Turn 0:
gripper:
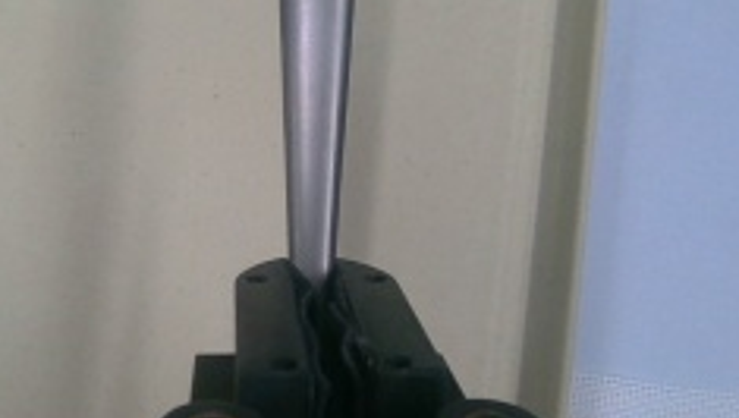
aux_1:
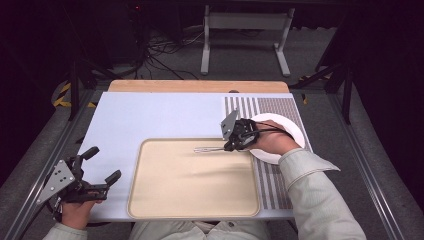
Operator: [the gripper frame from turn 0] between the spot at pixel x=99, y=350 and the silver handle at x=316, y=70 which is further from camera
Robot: The spot at pixel x=99, y=350
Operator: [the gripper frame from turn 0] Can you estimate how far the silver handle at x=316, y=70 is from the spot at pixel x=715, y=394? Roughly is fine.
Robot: 18cm
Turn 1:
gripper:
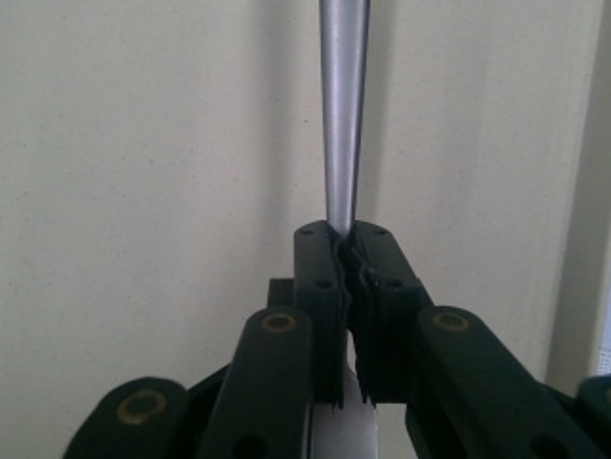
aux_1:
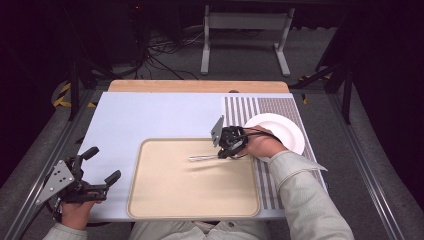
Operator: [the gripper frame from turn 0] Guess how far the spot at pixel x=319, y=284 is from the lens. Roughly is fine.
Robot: 10cm
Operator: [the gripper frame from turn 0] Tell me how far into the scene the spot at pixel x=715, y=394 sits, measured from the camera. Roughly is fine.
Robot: 21cm
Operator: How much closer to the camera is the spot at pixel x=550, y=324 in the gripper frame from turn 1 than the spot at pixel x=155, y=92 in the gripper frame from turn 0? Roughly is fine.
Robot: 4cm
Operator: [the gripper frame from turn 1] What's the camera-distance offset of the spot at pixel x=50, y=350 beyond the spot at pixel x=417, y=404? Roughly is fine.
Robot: 6cm
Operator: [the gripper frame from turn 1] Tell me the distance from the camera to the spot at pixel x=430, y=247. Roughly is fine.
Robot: 14cm
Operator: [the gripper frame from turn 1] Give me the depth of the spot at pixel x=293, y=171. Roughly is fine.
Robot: 13cm
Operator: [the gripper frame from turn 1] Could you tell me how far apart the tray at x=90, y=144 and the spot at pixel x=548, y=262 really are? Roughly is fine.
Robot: 16cm
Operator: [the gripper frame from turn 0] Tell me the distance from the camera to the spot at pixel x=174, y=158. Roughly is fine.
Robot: 17cm
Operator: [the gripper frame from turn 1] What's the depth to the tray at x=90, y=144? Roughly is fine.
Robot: 13cm
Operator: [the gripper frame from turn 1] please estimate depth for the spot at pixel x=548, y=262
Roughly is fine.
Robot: 14cm
